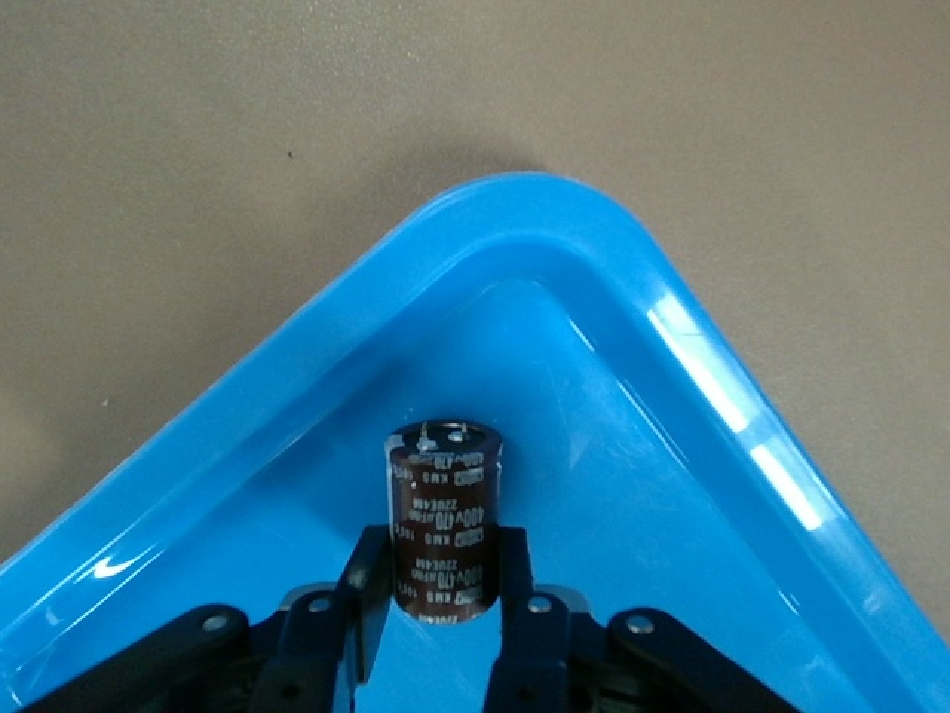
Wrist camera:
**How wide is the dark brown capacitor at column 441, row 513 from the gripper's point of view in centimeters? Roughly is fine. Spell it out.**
Three centimetres

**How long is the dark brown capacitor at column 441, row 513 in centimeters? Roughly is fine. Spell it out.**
Five centimetres

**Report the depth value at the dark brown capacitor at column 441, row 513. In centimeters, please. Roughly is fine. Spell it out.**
Fourteen centimetres

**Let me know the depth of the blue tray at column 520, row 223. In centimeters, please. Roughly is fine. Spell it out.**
Twelve centimetres

